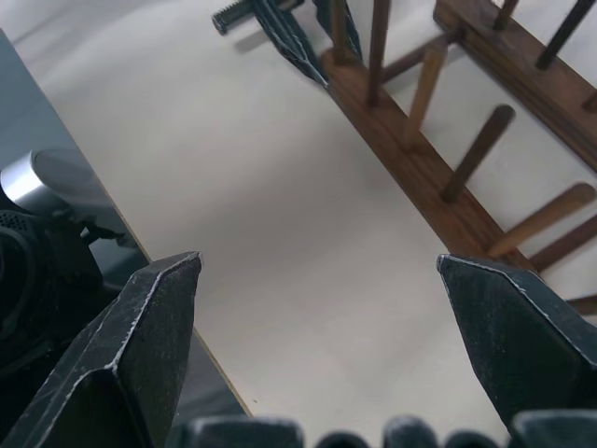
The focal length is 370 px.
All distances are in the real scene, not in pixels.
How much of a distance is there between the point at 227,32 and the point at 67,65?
5.06 inches

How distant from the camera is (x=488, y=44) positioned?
0.769 ft

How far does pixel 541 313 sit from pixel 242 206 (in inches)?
7.30

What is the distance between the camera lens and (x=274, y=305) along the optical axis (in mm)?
211

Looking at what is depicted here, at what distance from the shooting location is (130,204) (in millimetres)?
241

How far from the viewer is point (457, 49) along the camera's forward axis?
0.834 feet

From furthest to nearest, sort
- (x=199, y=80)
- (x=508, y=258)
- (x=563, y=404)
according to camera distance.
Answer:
(x=199, y=80) → (x=508, y=258) → (x=563, y=404)

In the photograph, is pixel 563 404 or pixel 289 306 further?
pixel 289 306

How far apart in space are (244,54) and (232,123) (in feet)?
0.194

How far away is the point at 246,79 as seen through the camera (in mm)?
264

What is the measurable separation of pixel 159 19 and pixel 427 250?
269mm

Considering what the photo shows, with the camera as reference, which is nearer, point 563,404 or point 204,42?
point 563,404

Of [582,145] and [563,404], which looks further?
[582,145]

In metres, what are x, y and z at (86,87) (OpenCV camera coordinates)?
(-0.159, -0.104, 0.277)

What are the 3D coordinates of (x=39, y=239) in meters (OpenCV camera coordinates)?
(-0.216, 0.012, 0.308)

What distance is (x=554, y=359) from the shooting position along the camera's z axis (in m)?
0.063

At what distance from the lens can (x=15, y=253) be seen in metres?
0.287

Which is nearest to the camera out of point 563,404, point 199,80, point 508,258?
point 563,404

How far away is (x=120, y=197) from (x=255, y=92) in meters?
0.116

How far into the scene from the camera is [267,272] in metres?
0.218

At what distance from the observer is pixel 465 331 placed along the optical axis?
0.296 feet

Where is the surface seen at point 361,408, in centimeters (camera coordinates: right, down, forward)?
(3.4, 9.4, 18.9)

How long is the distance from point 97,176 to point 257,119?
0.382 ft
